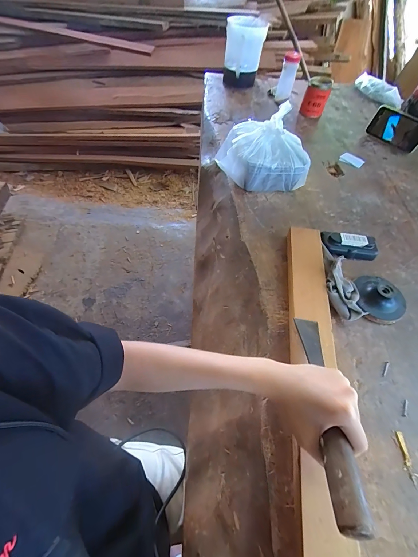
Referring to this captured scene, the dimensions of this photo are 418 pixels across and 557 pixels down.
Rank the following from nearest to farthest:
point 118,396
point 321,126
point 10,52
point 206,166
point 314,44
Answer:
1. point 206,166
2. point 321,126
3. point 118,396
4. point 10,52
5. point 314,44

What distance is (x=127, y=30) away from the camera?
5.420ft

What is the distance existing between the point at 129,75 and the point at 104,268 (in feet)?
4.213

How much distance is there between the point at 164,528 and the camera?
1.280ft

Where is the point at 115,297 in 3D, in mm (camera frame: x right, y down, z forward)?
(-442, 91, 1233)

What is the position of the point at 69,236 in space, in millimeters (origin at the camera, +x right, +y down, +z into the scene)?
(-764, -230, 1421)

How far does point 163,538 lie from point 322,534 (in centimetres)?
24.0

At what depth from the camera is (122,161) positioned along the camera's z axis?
1.757 metres

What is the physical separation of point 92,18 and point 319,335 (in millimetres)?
2419

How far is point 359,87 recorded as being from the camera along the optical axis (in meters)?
0.900

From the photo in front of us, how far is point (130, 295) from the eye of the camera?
1.246 metres

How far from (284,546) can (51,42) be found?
8.353 ft

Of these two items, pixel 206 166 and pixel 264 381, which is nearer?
pixel 264 381

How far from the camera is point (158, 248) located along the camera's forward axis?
1394 millimetres

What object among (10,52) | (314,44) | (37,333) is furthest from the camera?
(314,44)

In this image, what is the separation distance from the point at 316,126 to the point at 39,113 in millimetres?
1790

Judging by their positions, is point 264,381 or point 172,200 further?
point 172,200

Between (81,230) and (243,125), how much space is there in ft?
3.876

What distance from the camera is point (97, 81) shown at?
173.3 centimetres

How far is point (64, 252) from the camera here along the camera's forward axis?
1369mm

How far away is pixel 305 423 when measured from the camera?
27.9 cm

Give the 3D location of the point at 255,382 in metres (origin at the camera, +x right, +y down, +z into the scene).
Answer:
(0.053, 0.121, 0.311)

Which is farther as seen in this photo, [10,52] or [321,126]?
[10,52]
